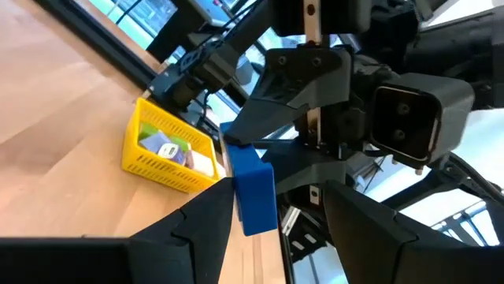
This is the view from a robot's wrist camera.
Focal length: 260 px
For the arm to point straight at the blue block at (x=253, y=172), its up/down shift in the gripper's own frame is 0.7 cm up.
The off-center distance of the blue block at (x=253, y=172) from the gripper centerline is 1.1 cm to the left.
